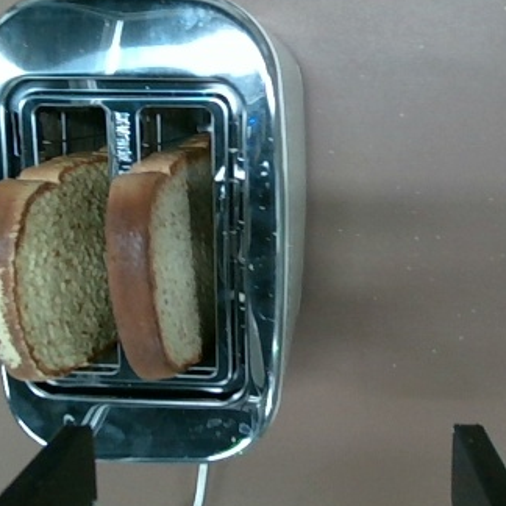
> To retreat from the toaster, should a gripper at the image's centre head left or right in the picture?
right
> Suppose the left side of the image were blacked out. Would the toaster be hidden?
yes
